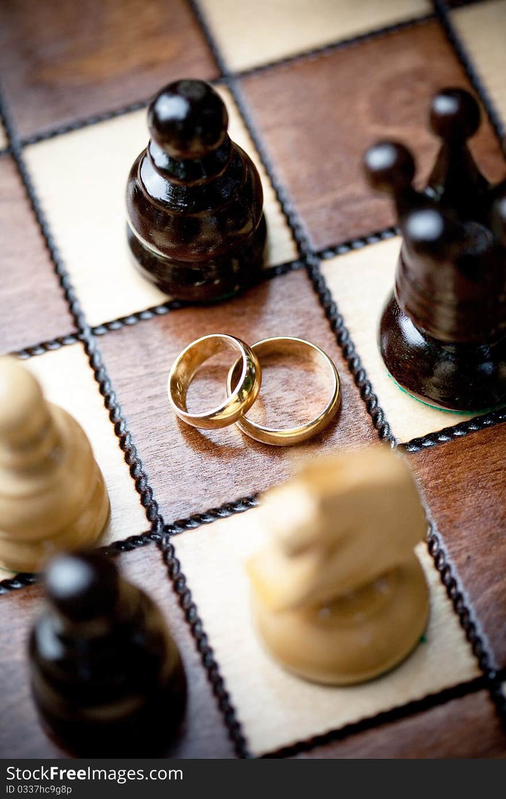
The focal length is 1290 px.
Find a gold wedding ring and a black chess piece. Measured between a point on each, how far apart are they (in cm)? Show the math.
Gold wedding ring: at (303, 428), depth ≈ 24.0 cm
Black chess piece: at (195, 200), depth ≈ 23.5 cm
Difference in the image plane ≈ 4.6 cm
Depth difference = 24.0 − 23.5 = 0.5 cm
Straight-line distance = √(difference in the image plane² + depth difference²) = √(4.6² + 0.5²) = 4.6 cm
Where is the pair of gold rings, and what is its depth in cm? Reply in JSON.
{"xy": [247, 386], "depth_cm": 23.8}
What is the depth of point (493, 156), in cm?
27.1
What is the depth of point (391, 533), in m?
0.205
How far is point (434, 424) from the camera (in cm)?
24.5
